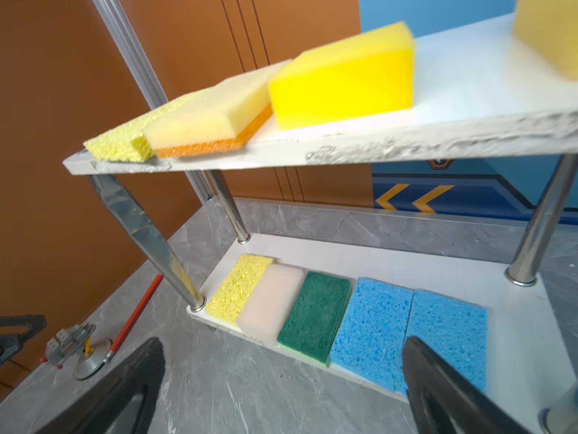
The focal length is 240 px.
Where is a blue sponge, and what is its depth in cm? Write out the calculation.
Position in the image: (371, 338)
Edges: (366, 379), (391, 285)
Span in the image = sqrt((391 - 366)^2 + (379 - 285)^2) = 97 px
True span: about 12.4 cm
Depth = focal length * true span / span in the image = 240 * 12.4 / 97 = 30.7 cm
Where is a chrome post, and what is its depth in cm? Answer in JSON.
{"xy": [522, 270], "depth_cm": 30.7}
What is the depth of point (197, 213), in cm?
84.3
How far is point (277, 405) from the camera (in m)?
0.350
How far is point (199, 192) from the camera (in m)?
0.920
